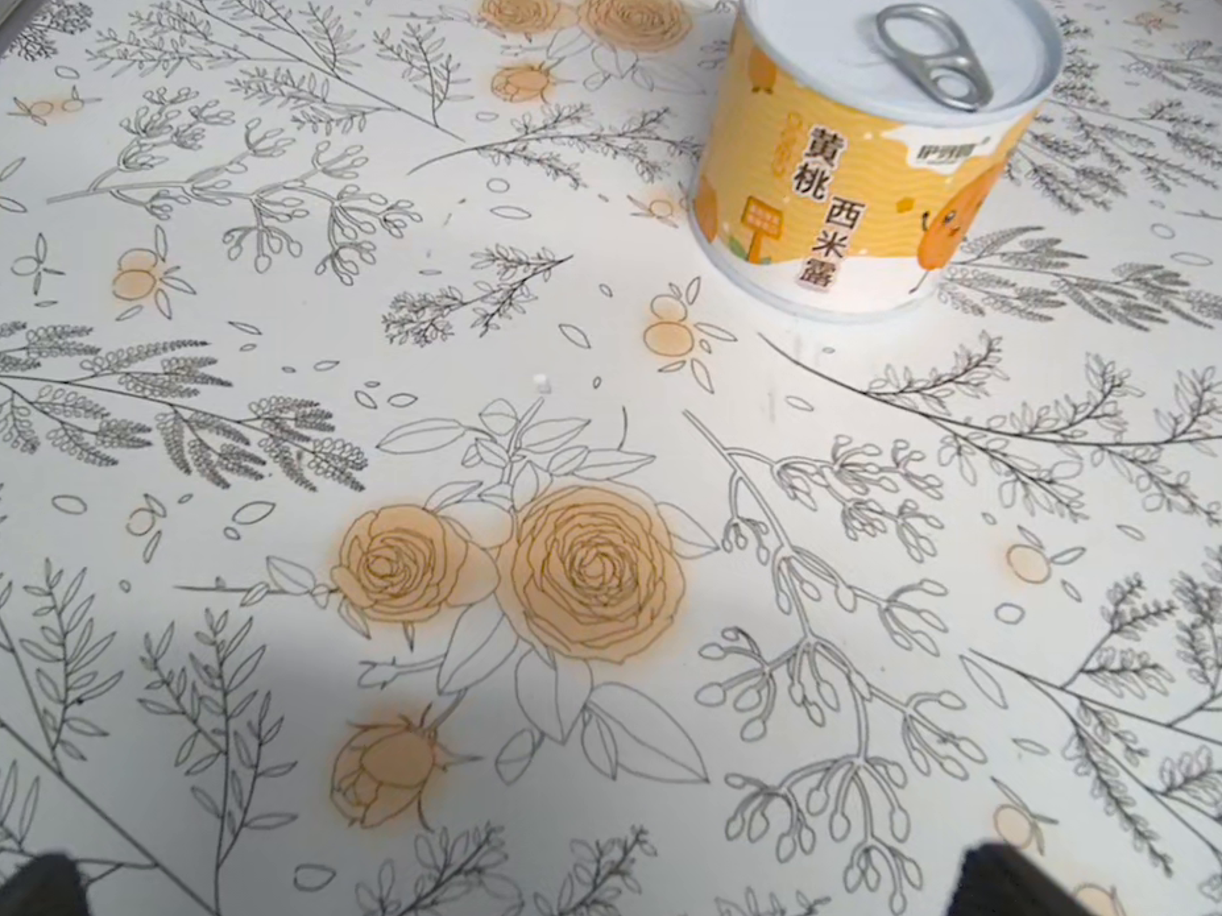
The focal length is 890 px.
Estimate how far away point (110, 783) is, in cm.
16.1
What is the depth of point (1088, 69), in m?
0.313
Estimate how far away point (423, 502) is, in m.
0.199
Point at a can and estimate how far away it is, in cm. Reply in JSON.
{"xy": [869, 133], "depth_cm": 19.6}
